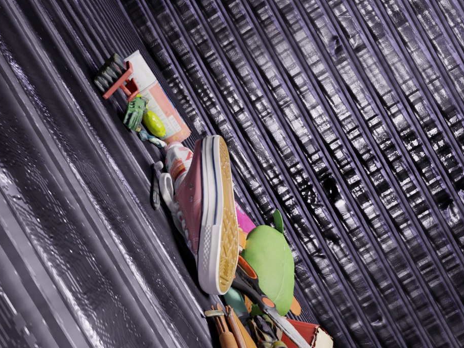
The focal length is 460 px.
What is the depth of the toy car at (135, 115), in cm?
79.1
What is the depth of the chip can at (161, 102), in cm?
101.3
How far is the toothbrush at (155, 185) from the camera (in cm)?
69.3
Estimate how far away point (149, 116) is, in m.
0.94
